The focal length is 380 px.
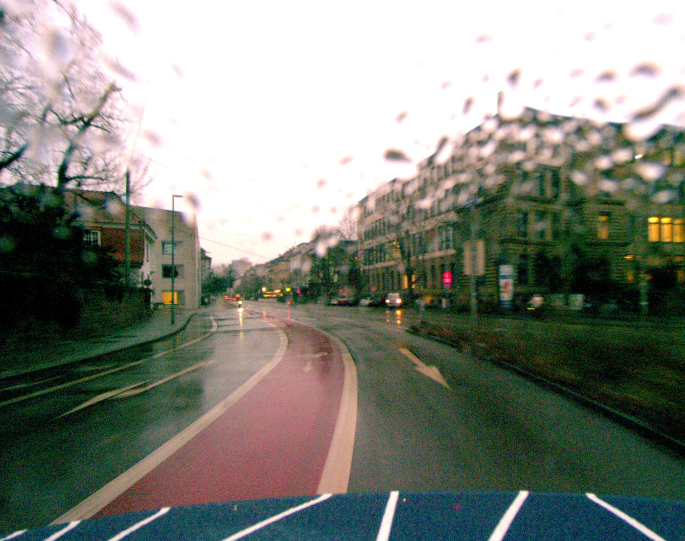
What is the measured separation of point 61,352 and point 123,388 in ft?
24.0

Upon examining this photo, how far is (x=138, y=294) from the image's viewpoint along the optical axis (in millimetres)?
28493

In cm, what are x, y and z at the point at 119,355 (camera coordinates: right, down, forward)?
(-734, 291, 1387)

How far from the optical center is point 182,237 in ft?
190

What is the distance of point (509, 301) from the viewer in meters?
28.5

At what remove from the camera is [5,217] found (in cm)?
1986

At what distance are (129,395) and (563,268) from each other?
136ft

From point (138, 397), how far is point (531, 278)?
3723 centimetres

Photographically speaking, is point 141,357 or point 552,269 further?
point 552,269

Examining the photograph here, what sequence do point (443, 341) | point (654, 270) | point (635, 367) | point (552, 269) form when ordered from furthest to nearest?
1. point (552, 269)
2. point (654, 270)
3. point (443, 341)
4. point (635, 367)

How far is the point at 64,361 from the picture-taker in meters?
12.0

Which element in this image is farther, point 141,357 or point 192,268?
point 192,268

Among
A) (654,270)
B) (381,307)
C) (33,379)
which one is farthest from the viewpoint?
(381,307)

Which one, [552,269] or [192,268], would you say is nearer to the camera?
[552,269]

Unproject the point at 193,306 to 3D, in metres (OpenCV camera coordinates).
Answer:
(-20.46, 5.31, 57.71)

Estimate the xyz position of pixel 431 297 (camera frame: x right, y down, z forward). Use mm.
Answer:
(12144, 3595, 49298)

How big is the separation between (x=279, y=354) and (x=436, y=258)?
39614 millimetres

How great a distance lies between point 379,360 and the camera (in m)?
9.89

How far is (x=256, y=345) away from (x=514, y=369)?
1027cm

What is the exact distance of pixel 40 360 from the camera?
12417 millimetres

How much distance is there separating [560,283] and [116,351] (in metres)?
34.4

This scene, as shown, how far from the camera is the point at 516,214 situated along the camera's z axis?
36.3 m

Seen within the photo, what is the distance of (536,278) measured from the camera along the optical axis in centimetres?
3675
